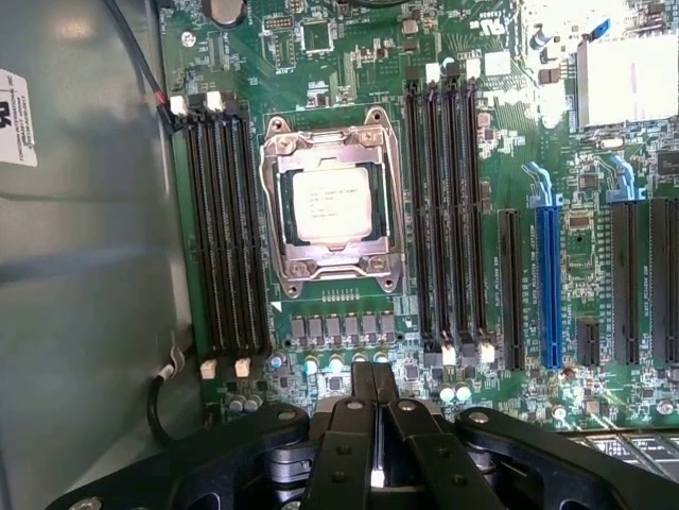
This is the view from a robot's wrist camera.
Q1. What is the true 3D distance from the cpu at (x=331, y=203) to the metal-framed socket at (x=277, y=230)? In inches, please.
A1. 1.4

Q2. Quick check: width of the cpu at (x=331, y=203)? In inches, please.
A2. 1.7

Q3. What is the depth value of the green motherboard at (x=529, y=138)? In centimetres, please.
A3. 22.6

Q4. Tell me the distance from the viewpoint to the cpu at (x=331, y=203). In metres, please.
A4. 0.231

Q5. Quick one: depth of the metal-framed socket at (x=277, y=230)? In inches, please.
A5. 9.4

